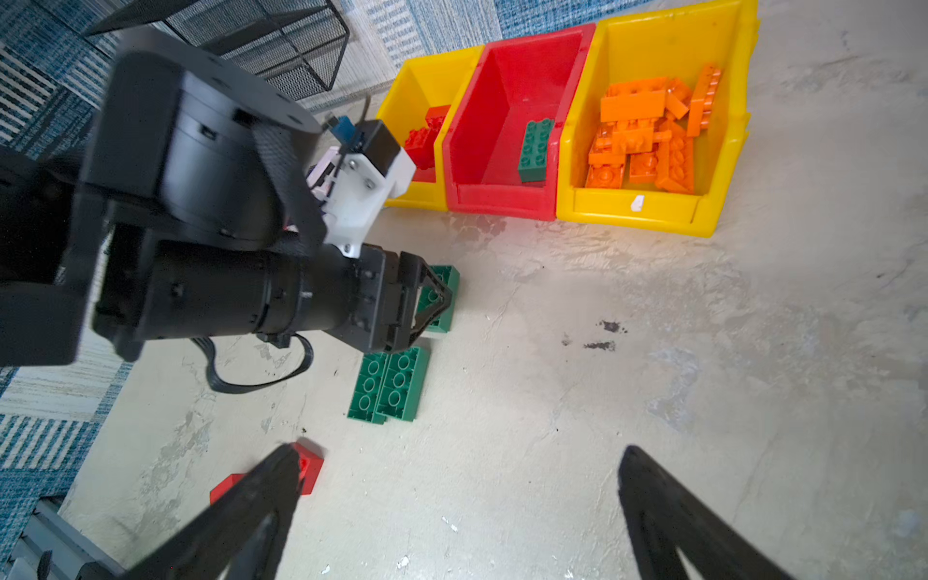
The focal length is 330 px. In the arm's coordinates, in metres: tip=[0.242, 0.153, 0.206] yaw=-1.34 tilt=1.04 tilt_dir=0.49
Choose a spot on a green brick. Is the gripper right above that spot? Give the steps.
Green brick: at (398, 399)
Spot straight below the gripper: (557, 479)
Gap right in the picture ≈ -0.138 m
Gap up in the picture ≈ 0.064 m
Picture right, in the arm's axes = (cos(yaw), sin(yaw)) = (cos(-1.34), sin(-1.34)) = (0.229, -0.973)
Picture up, in the arm's axes = (-sin(yaw), cos(yaw)) = (0.973, 0.229)
Move = gap right × picture right + gap up × picture up = -0.138 × (0.229, -0.973) + 0.064 × (0.973, 0.229) = (0.031, 0.149) m
New position = tip + move = (0.242, 0.153) + (0.031, 0.149) = (0.273, 0.302) m
Distance to move = √(0.031² + 0.149²) = 0.152 m
Lined up (within 0.02 m)? 0.152 ≥ 0.02, so no
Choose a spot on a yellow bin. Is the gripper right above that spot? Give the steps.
Yellow bin: at (665, 43)
Spot straight below the gripper: (557, 479)
Gap right in the picture ≈ 0.157 m
Gap up in the picture ≈ 0.324 m
Picture right, in the arm's axes = (cos(yaw), sin(yaw)) = (cos(-1.34), sin(-1.34)) = (0.229, -0.973)
Picture up, in the arm's axes = (-sin(yaw), cos(yaw)) = (0.973, 0.229)
Move = gap right × picture right + gap up × picture up = 0.157 × (0.229, -0.973) + 0.324 × (0.973, 0.229) = (0.351, -0.079) m
New position = tip + move = (0.242, 0.153) + (0.351, -0.079) = (0.593, 0.074) m
Distance to move = √(0.351² + (-0.079)²) = 0.360 m
Lined up (within 0.02 m)? 0.360 ≥ 0.02, so no
